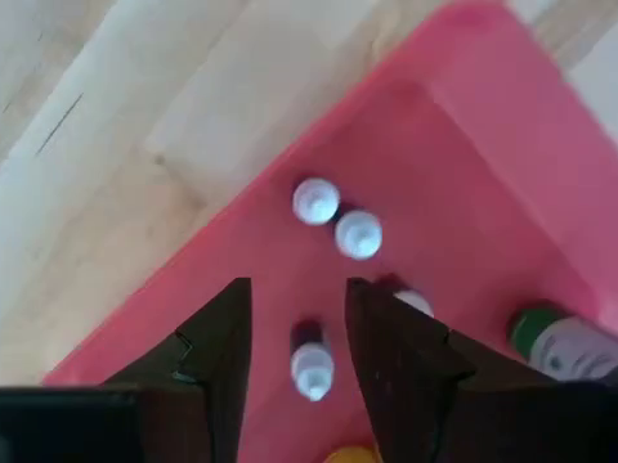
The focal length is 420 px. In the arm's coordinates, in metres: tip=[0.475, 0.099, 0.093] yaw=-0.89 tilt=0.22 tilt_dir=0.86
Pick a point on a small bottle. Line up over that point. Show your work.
Small bottle: pixel (316, 197)
Going straight down, the gripper lands at: (297, 240)
Error right in the image ≈ 0.005 m
Error up in the image ≈ 0.023 m
Image right, in the arm's axes = (cos(yaw), sin(yaw)) = (cos(-0.89), sin(-0.89)) = (0.629, -0.777)
Image up, in the arm's axes = (-sin(yaw), cos(yaw)) = (0.777, 0.629)
Move = error right × image right + error up × image up = 0.005 × (0.629, -0.777) + 0.023 × (0.777, 0.629) = (0.021, 0.011) m
New position = tip + move = (0.475, 0.099) + (0.021, 0.011) = (0.496, 0.110) m
Distance to move = √(0.021² + 0.011²) = 0.024 m
Lined up already (within 0.02 m)? 0.024 ≥ 0.02, so no
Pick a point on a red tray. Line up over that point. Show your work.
Red tray: pixel (462, 145)
Going straight down, the gripper lands at: (297, 240)
Error right in the image ≈ 0.077 m
Error up in the image ≈ 0.044 m
Image right, in the arm's axes = (cos(yaw), sin(yaw)) = (cos(-0.89), sin(-0.89)) = (0.629, -0.777)
Image up, in the arm's axes = (-sin(yaw), cos(yaw)) = (0.777, 0.629)
Move = error right × image right + error up × image up = 0.077 × (0.629, -0.777) + 0.044 × (0.777, 0.629) = (0.083, -0.032) m
New position = tip + move = (0.475, 0.099) + (0.083, -0.032) = (0.558, 0.067) m
Distance to move = √(0.083² + (-0.032)²) = 0.089 m
Lined up already (within 0.02 m)? 0.089 ≥ 0.02, so no
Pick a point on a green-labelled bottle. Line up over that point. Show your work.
Green-labelled bottle: pixel (576, 354)
Going straight down, the gripper lands at: (297, 240)
Error right in the image ≈ 0.112 m
Error up in the image ≈ -0.040 m
Image right, in the arm's axes = (cos(yaw), sin(yaw)) = (cos(-0.89), sin(-0.89)) = (0.629, -0.777)
Image up, in the arm's axes = (-sin(yaw), cos(yaw)) = (0.777, 0.629)
Move = error right × image right + error up × image up = 0.112 × (0.629, -0.777) + (-0.040) × (0.777, 0.629) = (0.039, -0.112) m
New position = tip + move = (0.475, 0.099) + (0.039, -0.112) = (0.514, -0.013) m
Distance to move = √(0.039² + (-0.112)²) = 0.119 m
Lined up already (within 0.02 m)? 0.119 ≥ 0.02, so no
